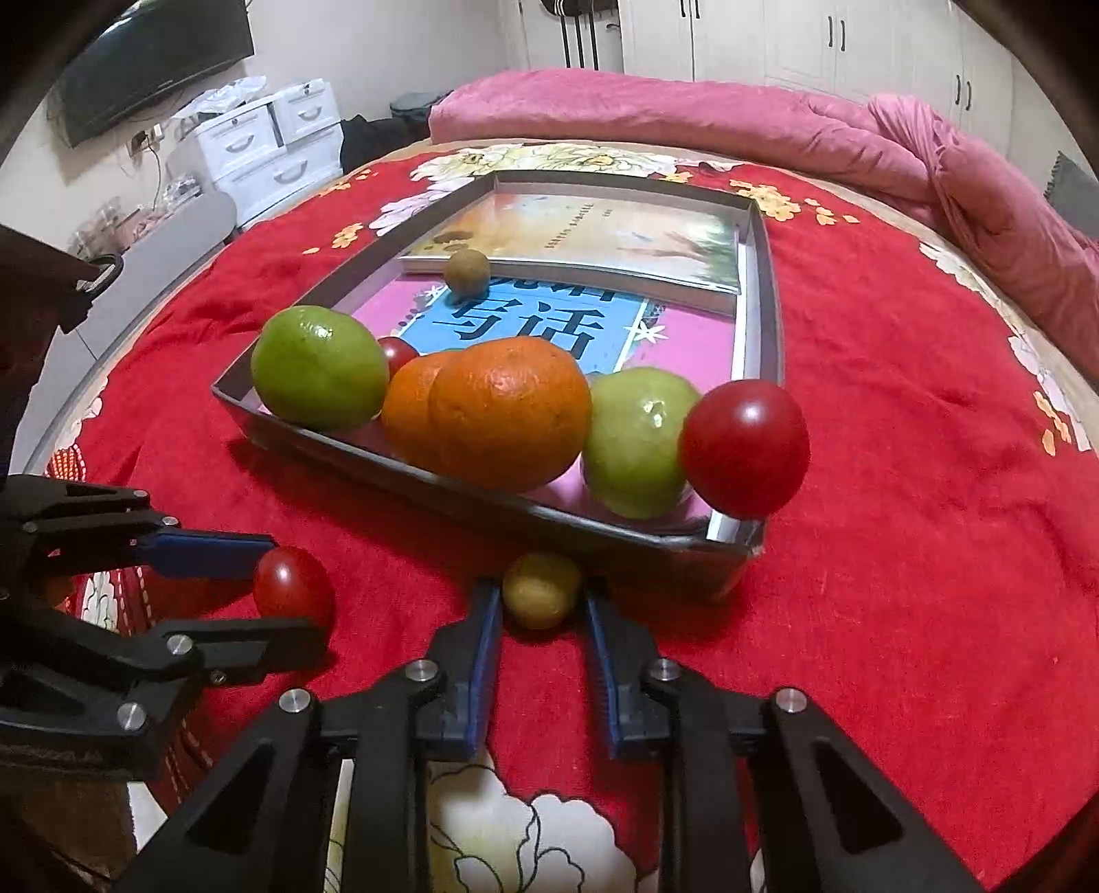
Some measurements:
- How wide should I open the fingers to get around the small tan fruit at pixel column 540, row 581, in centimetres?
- 2.0 cm
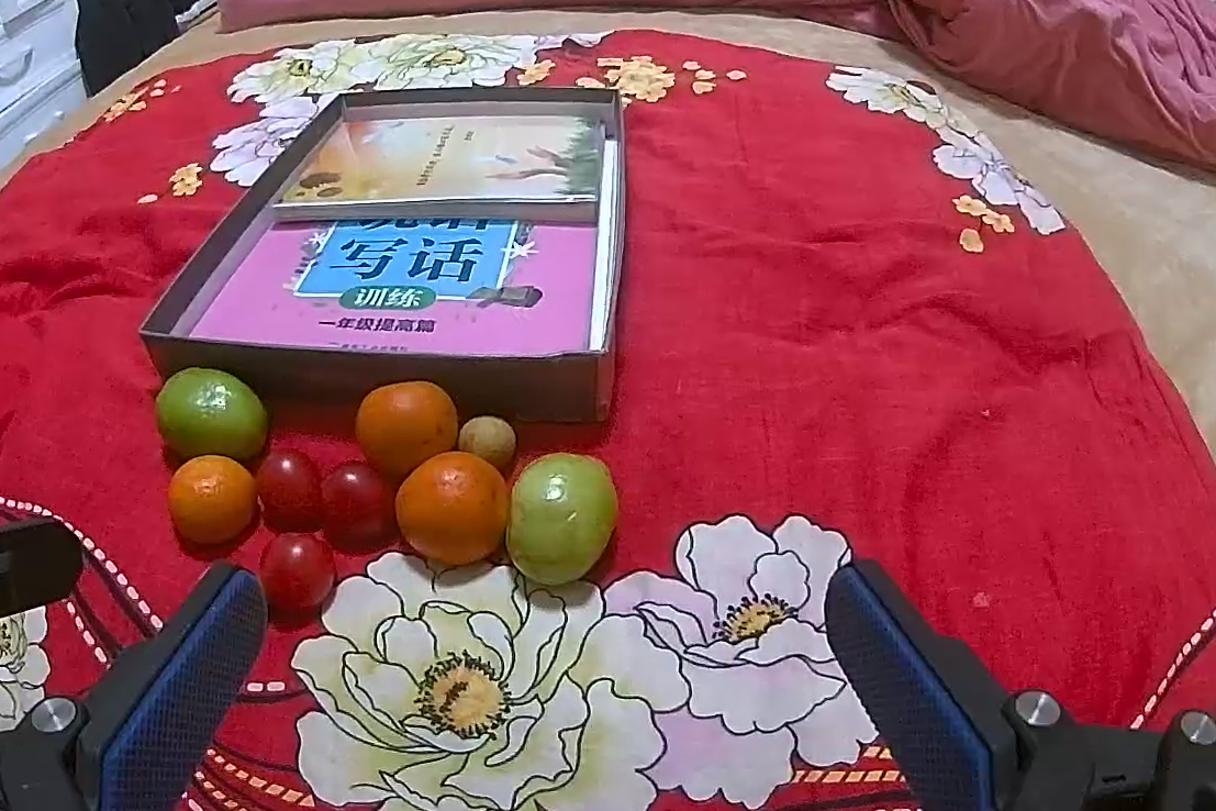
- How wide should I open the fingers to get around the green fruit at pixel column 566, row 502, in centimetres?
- 3.6 cm
